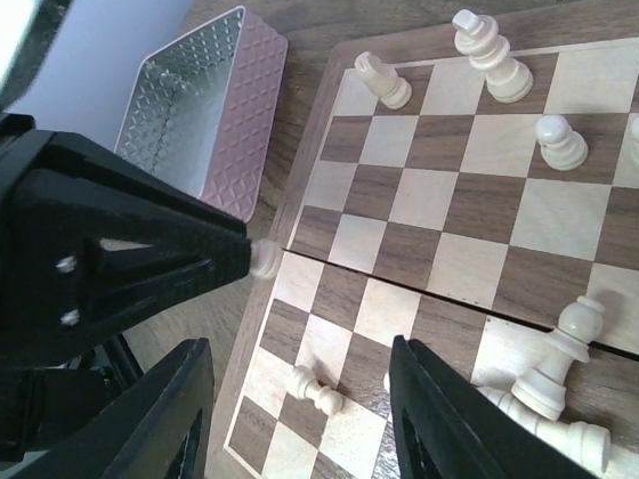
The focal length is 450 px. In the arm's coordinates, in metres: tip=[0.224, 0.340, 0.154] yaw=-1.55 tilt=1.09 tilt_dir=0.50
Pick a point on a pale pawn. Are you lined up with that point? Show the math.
Pale pawn: at (540, 388)
Spot straight below the gripper: (497, 394)
Offset right in the picture: about 0.019 m
Offset up in the picture: about 0.001 m
Picture right, in the arm's axes = (cos(yaw), sin(yaw)) = (cos(-1.55), sin(-1.55)) = (0.021, -1.000)
Picture up, in the arm's axes = (-sin(yaw), cos(yaw)) = (1.000, 0.021)
Move = offset right * picture right + offset up * picture up = 0.019 * (0.021, -1.000) + 0.001 * (1.000, 0.021) = (0.001, -0.019) m
New position = tip + move = (0.224, 0.340) + (0.001, -0.019) = (0.225, 0.321) m
Length of the move = sqrt(0.001^2 + (-0.019)^2) = 0.019 m
Lined up (within 0.02 m)? 0.019 < 0.02, so yes
